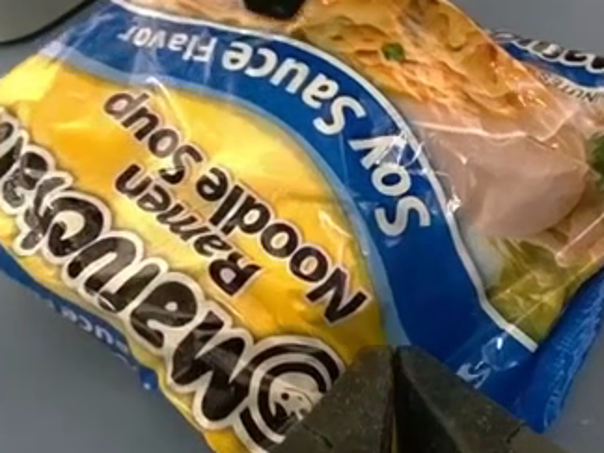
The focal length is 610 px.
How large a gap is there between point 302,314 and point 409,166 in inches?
1.15

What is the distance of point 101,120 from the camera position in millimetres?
114

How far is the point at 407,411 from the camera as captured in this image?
8.7 cm

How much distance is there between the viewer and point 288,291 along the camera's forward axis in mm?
94

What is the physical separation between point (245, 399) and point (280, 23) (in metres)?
0.069

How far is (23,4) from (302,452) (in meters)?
0.213

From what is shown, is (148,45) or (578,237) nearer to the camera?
(578,237)

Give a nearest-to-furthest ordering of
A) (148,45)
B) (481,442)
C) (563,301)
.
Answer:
(481,442), (563,301), (148,45)

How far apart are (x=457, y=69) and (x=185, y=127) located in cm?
5.0

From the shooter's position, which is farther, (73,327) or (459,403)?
(73,327)

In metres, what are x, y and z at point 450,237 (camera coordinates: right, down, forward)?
(0.024, 0.002, 0.095)

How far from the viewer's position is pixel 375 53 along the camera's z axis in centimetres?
11.1

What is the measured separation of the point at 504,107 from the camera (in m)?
0.105

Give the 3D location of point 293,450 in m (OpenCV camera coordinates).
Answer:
(-0.001, 0.025, 0.067)

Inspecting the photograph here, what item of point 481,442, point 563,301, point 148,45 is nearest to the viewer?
point 481,442

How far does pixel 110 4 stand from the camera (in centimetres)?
13.0

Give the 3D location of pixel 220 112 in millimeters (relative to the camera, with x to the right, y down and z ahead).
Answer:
(-14, -20, 109)

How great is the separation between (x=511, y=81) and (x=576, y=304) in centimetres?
4.2

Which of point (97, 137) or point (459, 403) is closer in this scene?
point (459, 403)

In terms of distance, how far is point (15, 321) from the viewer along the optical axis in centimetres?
13.9

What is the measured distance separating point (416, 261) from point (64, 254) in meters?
0.060

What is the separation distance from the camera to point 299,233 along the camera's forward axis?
9.7 centimetres

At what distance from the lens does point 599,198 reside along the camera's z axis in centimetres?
9.8
